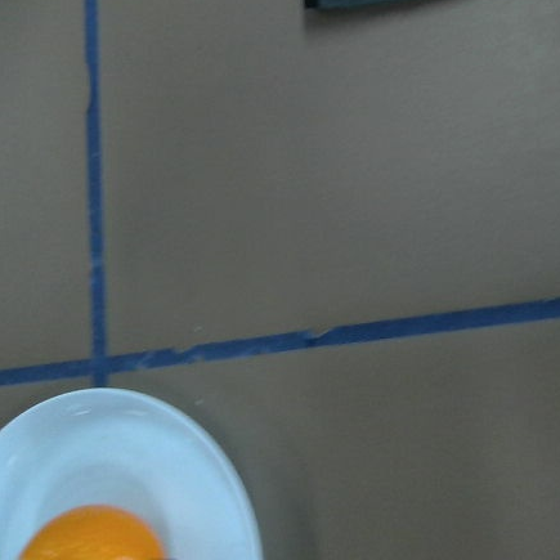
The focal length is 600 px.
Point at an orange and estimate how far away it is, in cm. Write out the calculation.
Position in the image: (93, 538)
Edges: (37, 532), (155, 532)
Size in pixels = 155 - 37 = 118 px
True size: about 6.5 cm
Depth = focal length * true size / size in pixels = 600 * 6.5 / 118 = 33.1 cm
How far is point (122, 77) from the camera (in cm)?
38.8
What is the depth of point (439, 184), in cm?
32.9
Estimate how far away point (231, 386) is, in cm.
33.5
